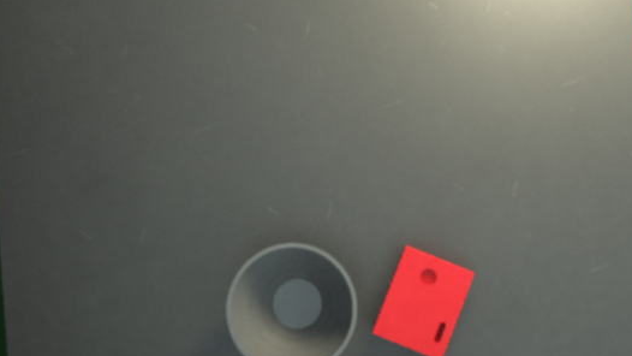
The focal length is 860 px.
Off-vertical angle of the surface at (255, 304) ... 36 deg
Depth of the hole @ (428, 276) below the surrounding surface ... 0.005 m
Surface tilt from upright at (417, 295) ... 90 deg
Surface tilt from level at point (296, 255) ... 61 deg
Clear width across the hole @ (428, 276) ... 0.014 m
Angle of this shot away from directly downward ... 5 deg
